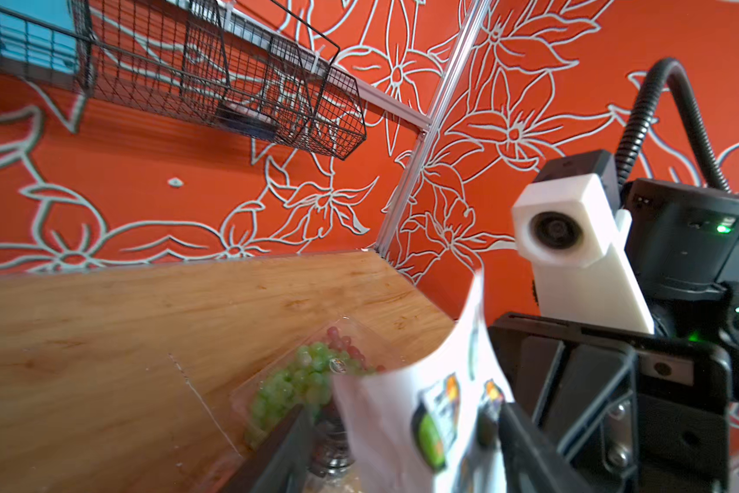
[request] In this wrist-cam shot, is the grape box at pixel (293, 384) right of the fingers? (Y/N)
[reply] N.
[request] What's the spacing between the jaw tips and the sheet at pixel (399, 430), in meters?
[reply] 0.025 m in a straight line.
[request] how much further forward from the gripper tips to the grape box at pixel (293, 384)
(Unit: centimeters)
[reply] About 17.8 cm.
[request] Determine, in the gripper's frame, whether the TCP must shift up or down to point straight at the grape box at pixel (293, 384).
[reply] Go down.
